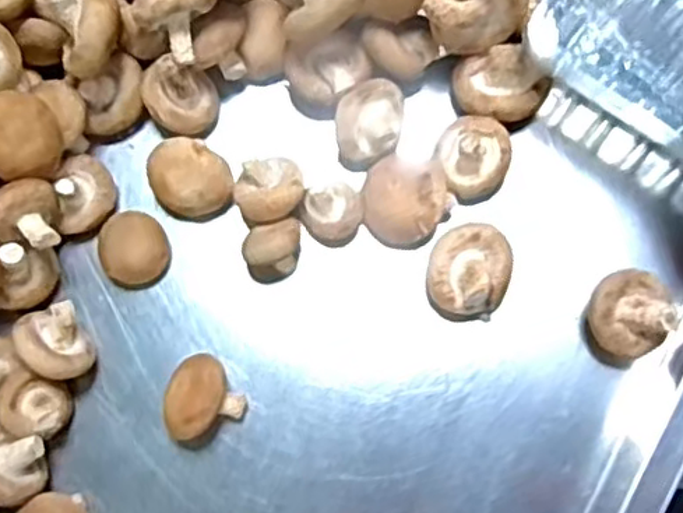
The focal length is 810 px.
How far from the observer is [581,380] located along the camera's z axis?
0.507 m

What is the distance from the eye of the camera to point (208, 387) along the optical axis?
471 millimetres

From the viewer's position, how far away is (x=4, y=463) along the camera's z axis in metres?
0.471

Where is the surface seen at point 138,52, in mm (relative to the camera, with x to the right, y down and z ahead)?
(-132, -133, 527)

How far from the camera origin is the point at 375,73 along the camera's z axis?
21.18 inches

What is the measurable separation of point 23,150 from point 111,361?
0.468 ft

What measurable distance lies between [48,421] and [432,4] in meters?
0.338

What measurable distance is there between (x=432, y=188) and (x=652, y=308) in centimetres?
14.7

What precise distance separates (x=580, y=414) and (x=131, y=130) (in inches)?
13.52

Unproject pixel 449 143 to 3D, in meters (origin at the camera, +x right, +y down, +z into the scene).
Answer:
(0.068, -0.072, 0.515)

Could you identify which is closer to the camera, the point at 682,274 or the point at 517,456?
the point at 517,456

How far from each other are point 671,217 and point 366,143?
8.24 inches

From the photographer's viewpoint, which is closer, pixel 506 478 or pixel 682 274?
pixel 506 478

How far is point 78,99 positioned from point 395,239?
220mm

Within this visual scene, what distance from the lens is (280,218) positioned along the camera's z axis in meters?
0.497

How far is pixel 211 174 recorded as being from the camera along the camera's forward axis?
50.8 centimetres

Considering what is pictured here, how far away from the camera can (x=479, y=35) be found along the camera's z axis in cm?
51.4

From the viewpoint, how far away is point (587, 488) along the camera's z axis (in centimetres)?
49.5

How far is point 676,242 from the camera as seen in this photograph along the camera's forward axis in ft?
1.792

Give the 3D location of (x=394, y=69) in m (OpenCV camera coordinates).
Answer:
(0.034, -0.121, 0.527)
